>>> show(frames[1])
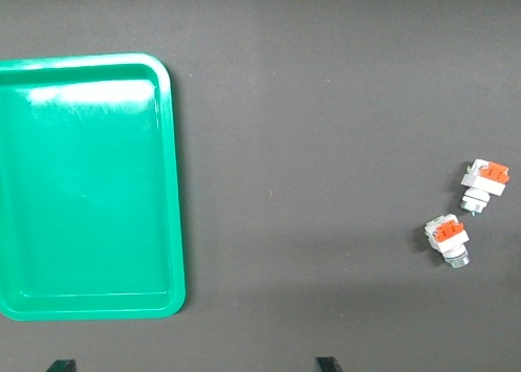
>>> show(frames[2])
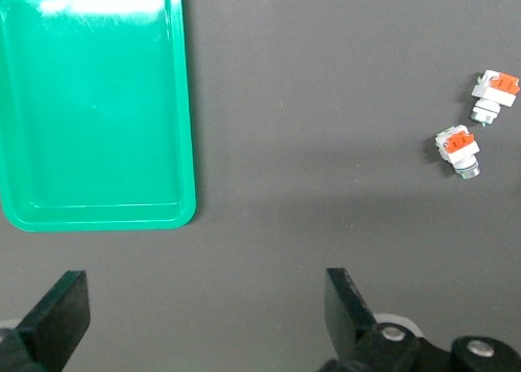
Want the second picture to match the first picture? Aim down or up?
up
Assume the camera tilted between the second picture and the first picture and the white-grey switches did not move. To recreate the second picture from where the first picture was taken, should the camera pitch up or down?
down
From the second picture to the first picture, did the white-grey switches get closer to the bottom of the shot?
yes
